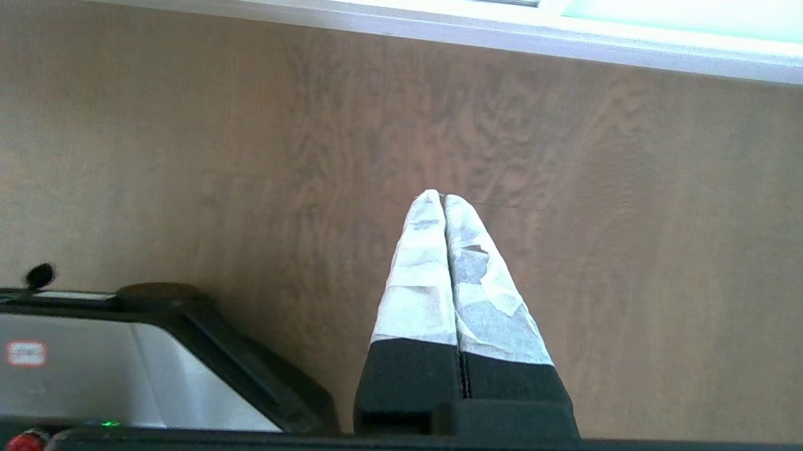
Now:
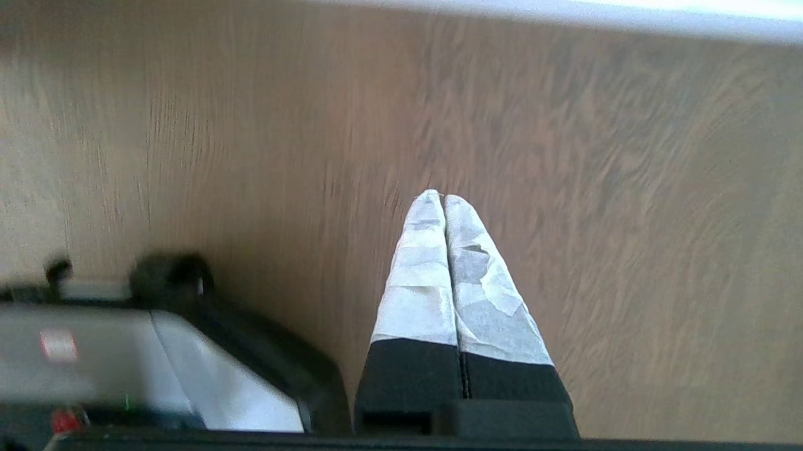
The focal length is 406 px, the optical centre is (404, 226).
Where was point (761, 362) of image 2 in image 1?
[668, 401]
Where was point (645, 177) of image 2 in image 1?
[530, 198]
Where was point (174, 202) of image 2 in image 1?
[46, 211]
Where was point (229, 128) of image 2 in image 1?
[107, 137]
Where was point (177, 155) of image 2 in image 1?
[53, 163]
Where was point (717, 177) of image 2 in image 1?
[605, 200]
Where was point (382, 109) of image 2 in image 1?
[259, 123]
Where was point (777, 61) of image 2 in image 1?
[654, 86]
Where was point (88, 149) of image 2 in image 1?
out of view
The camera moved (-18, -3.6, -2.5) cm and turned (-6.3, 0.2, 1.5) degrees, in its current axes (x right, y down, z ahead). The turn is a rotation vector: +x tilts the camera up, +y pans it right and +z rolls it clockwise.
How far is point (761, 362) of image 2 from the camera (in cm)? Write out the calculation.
Same point in image 1: (668, 401)
Lens distortion: small
Without the rotation = (668, 401) rotated by (6.3, -0.2, -1.5) degrees = (660, 343)
Disparity in x = 660 − 761 = -101 px
Pixels from centre = 660 − 404 = 256 px
Depth = (focal length × move right − pixels from centre × move ahead) / disparity = (406 × (-18) − 256 × (-2.5)) / (-101) = (-7308 − (-640)) / (-101) = -6668 / (-101) = 66.0 cm
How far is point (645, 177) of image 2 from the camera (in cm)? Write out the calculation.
Same point in image 1: (530, 198)
Lens distortion: small
Without the rotation = (530, 198) rotated by (6.3, -0.2, -1.5) degrees = (529, 149)
Disparity in x = 529 − 645 = -116 px
Pixels from centre = 529 − 404 = 125 px
Depth = (focal length × move right − pixels from centre × move ahead) / disparity = (406 × (-18) − 125 × (-2.5)) / (-116) = (-7308 − (-312.5)) / (-116) = -6995.5 / (-116) = 60.3 cm
